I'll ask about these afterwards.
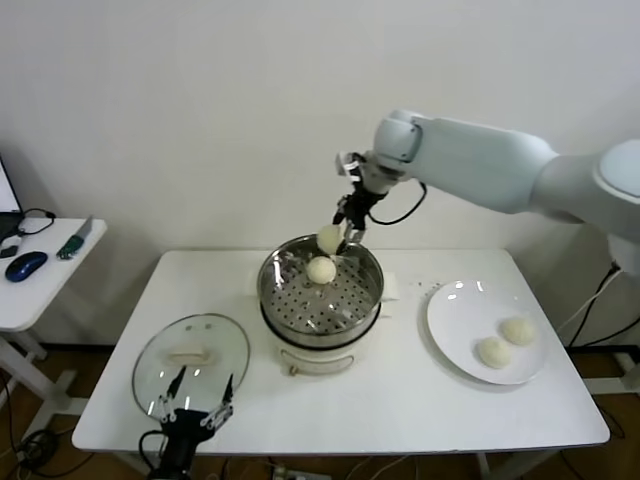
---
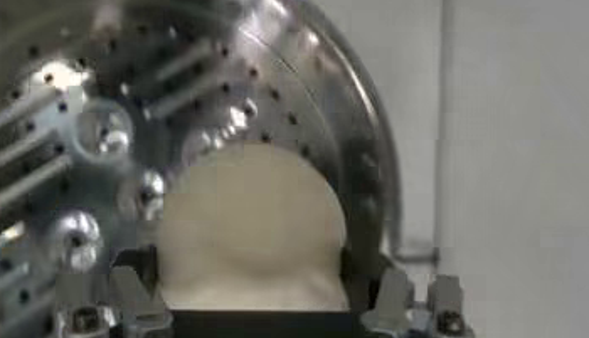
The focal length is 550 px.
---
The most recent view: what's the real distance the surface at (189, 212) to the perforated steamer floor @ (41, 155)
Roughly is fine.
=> 17 centimeters
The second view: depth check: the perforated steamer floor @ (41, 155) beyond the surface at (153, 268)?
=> yes
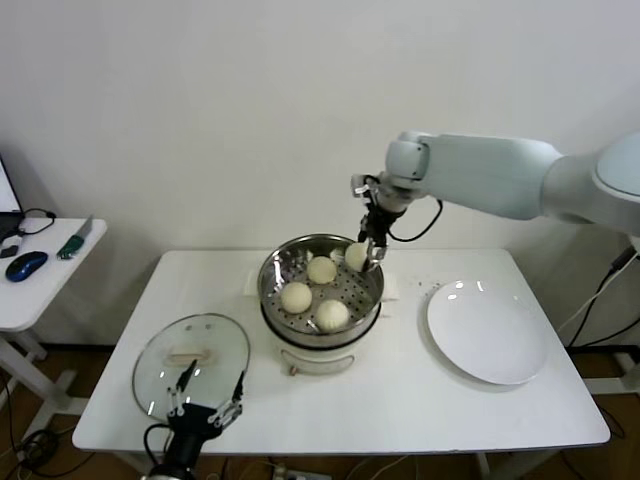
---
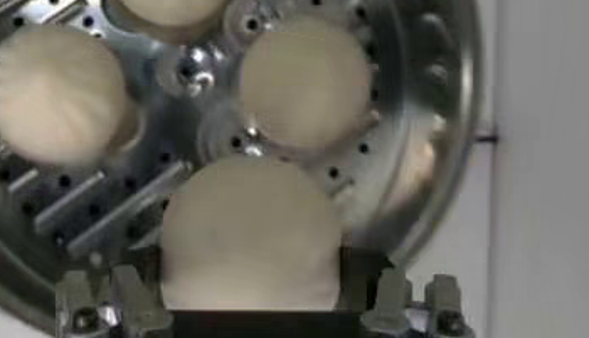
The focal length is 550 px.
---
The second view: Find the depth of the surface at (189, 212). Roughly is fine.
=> 23 centimeters
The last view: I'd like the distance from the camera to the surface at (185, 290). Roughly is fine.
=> 22 centimeters
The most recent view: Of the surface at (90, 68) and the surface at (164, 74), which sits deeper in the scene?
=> the surface at (164, 74)
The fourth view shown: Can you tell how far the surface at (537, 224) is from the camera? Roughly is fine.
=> 49 centimeters
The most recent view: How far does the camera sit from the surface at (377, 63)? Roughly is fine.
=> 35 centimeters
